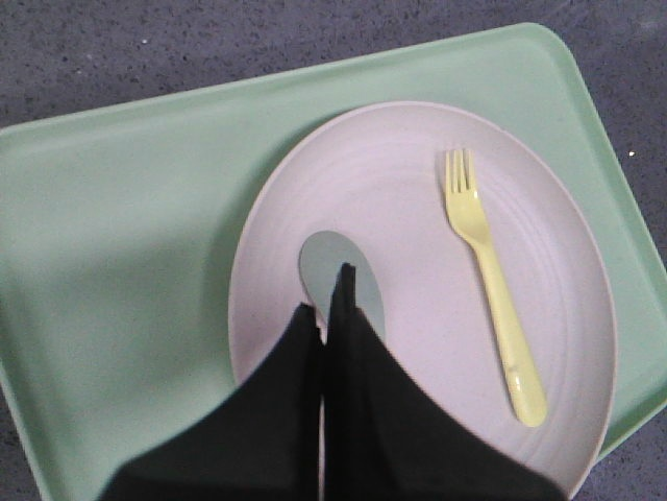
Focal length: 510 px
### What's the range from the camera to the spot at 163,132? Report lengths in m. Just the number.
0.249

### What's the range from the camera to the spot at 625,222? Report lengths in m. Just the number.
0.368

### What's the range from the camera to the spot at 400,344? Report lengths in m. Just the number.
0.274

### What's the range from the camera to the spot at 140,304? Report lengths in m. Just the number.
0.230

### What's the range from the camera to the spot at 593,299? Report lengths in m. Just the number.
0.310

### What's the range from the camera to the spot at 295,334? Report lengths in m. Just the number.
0.107

